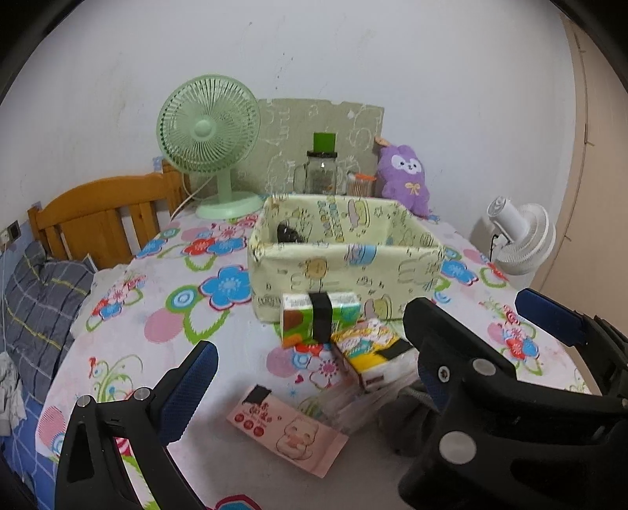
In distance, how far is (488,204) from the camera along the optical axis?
74.5 cm

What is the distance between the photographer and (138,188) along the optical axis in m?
0.561

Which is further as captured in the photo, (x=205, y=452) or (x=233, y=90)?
(x=233, y=90)

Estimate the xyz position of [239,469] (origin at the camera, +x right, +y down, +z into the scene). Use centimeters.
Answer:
(-5.8, 14.8, 13.1)

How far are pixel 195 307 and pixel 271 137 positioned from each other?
20.52 inches

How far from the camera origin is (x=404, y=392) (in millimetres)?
158

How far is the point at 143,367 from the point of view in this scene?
19.3 cm

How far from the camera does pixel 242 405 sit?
176 mm

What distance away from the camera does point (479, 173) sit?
2.214 feet

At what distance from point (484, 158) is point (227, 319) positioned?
93.1 centimetres

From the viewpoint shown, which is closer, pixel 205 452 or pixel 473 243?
pixel 205 452

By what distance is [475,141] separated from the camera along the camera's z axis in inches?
23.78

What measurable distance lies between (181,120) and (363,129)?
479mm

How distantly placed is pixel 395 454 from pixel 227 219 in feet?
1.721

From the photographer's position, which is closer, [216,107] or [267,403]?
[267,403]

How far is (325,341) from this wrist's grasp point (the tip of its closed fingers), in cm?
11.4

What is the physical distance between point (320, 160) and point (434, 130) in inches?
16.40

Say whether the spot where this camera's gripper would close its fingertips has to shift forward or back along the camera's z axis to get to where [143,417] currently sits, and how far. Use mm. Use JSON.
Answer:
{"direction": "back", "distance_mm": 80}

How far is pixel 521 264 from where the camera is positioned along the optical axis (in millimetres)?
584

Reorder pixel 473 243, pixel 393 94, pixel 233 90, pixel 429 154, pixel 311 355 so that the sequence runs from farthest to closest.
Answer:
pixel 473 243
pixel 429 154
pixel 393 94
pixel 233 90
pixel 311 355

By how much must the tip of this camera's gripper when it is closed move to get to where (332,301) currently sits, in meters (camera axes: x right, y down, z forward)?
(0.015, -0.010, 0.086)

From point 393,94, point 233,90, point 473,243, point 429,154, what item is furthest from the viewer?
point 473,243

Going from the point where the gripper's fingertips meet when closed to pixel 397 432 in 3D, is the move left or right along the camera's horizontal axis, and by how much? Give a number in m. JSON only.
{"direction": "right", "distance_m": 0.056}

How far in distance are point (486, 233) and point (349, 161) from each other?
0.656 m

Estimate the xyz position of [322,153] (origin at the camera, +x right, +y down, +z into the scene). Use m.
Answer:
(0.014, -0.272, 0.497)

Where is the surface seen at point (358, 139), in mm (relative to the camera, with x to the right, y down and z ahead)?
(121, -386, 606)

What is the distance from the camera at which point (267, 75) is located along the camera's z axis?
1.559 ft
